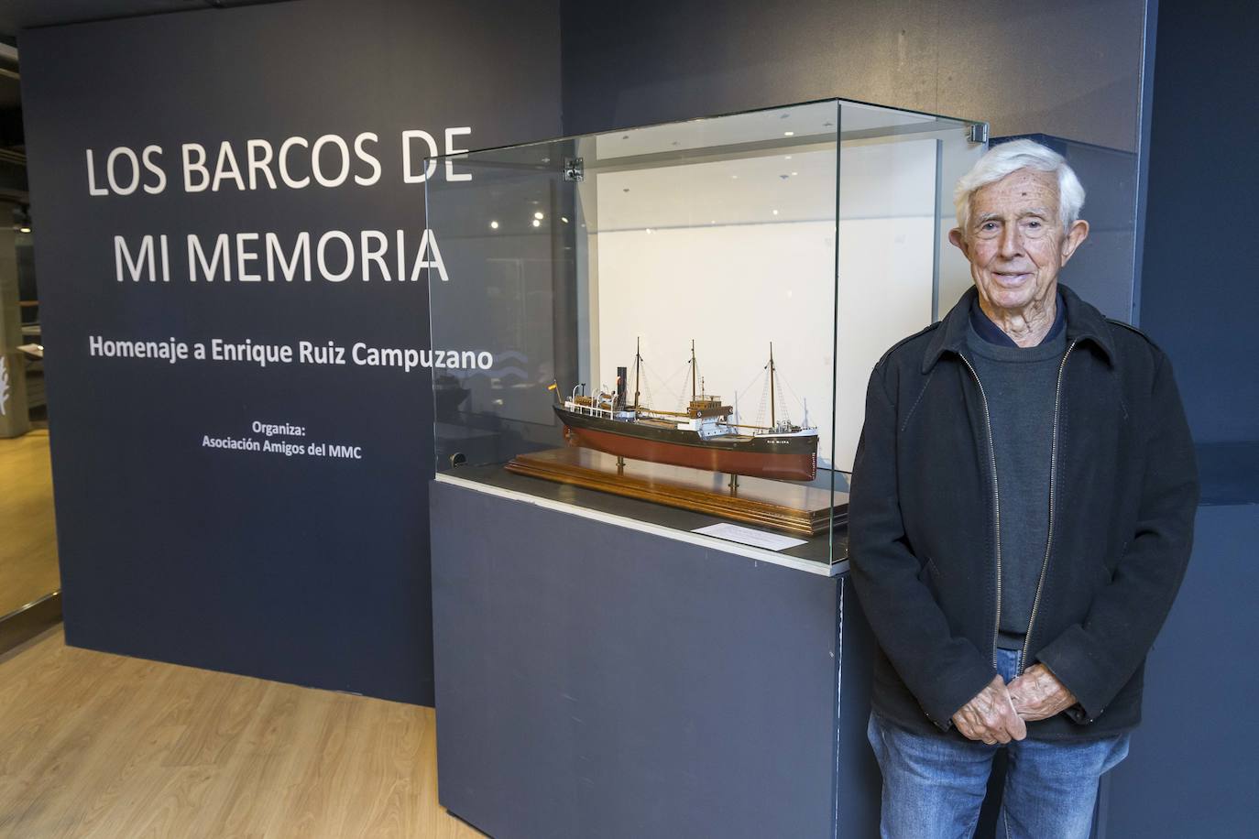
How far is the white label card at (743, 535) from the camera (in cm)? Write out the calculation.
Opposite edges: (694, 531), (806, 542)
Real size: about 22.3 cm
Apparent size = sqrt((806 - 694)^2 + (542 - 531)^2) = 113 px
Focal length: about 1010 px
Depth = focal length * real size / apparent size = 1010 * 22.3 / 113 = 199.3 cm
